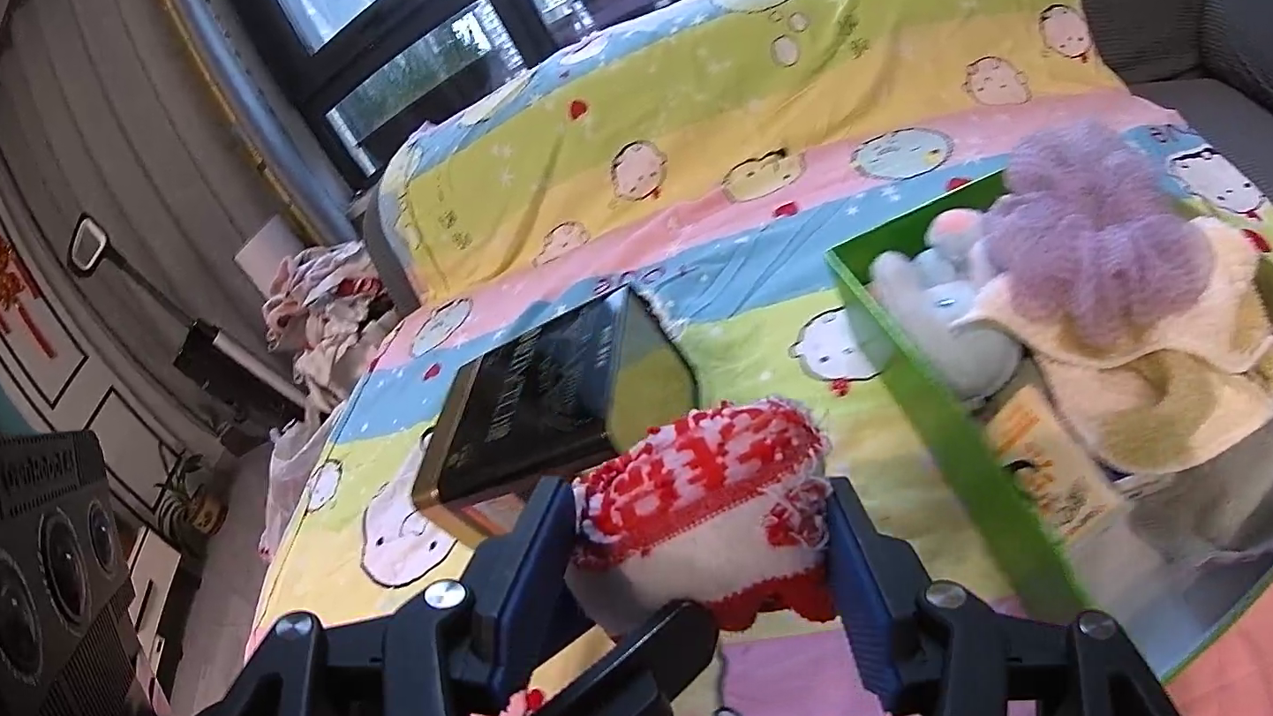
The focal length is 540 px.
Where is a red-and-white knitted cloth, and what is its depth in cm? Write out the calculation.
Pixel: (696, 475)
Edge pixels: (577, 525), (825, 510)
Size in the image = √((825 - 577)² + (525 - 510)²) = 248 px
Real size ≈ 5.1 cm
Distance = focal length · real size / size in the image = 540 · 5.1 / 248 = 11.1 cm
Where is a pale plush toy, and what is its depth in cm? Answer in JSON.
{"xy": [952, 316], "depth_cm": 21.8}
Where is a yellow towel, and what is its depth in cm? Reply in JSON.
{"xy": [1163, 369], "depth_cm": 15.7}
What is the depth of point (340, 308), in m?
0.71
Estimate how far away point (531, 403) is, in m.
0.27
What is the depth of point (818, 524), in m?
0.10
